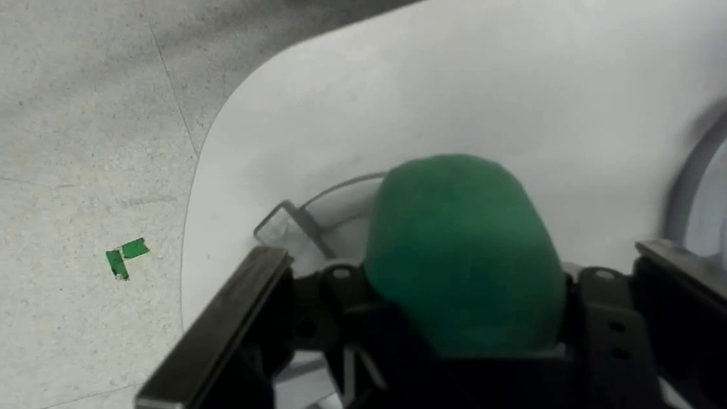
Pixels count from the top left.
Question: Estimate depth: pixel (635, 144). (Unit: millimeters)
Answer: 184

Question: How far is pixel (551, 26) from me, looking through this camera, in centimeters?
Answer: 18.3

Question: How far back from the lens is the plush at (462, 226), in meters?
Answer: 0.130

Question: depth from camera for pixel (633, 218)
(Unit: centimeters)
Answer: 18.8

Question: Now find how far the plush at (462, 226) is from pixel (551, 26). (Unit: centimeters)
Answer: 10.1

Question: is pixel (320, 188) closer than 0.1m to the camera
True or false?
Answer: false

